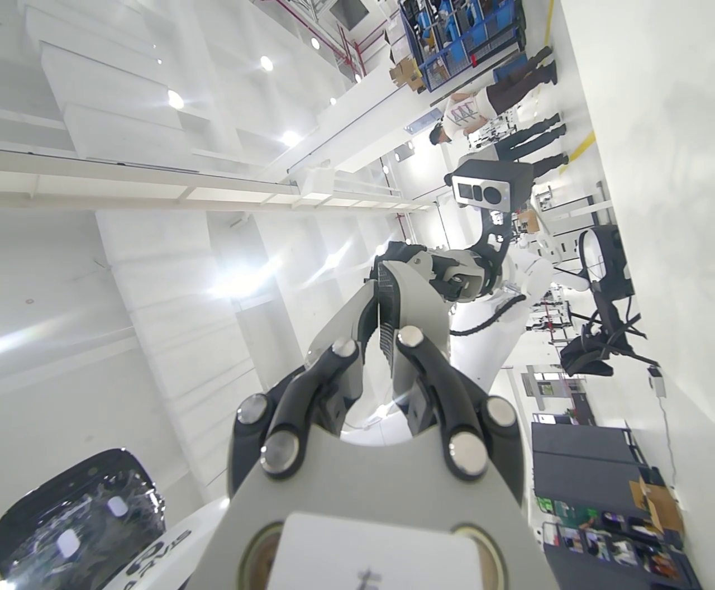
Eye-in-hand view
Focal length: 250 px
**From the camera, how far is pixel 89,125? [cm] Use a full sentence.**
From where the picture was taken, pixel 89,125 is about 306.8 centimeters away.

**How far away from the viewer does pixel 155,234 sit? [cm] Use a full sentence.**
The depth of pixel 155,234 is 375.7 centimeters.

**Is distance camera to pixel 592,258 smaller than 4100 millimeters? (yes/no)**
Yes

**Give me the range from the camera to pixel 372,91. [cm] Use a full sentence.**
Along the camera's viewing axis, pixel 372,91 is 510.0 centimeters out.

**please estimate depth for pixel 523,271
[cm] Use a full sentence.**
The z-distance from the camera to pixel 523,271 is 31.2 centimeters.

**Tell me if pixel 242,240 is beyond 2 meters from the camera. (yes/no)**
Yes

